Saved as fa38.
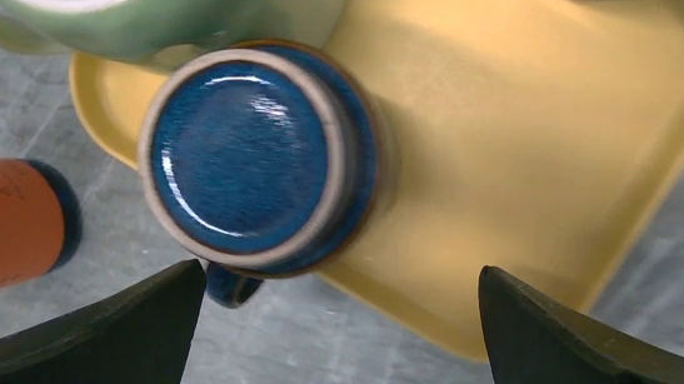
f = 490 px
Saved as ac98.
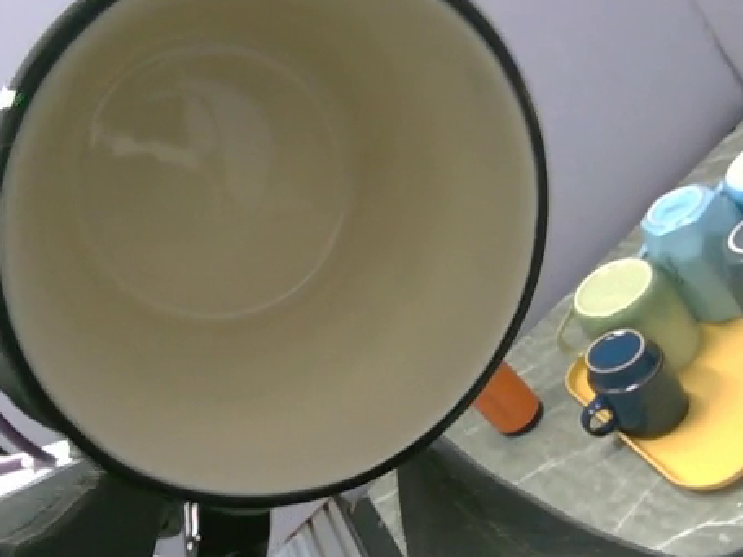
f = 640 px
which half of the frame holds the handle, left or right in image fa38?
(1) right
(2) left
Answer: 2
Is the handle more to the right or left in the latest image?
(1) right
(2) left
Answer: 1
